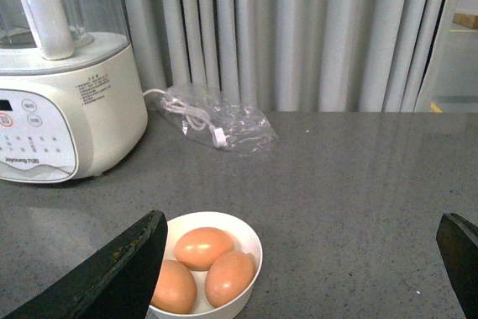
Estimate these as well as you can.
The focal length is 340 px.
Must the jaws be moved left so they line up with the bowl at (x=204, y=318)? yes
Quick check: fingertips to the bowl, along the approach axis, how far? 0.085 m
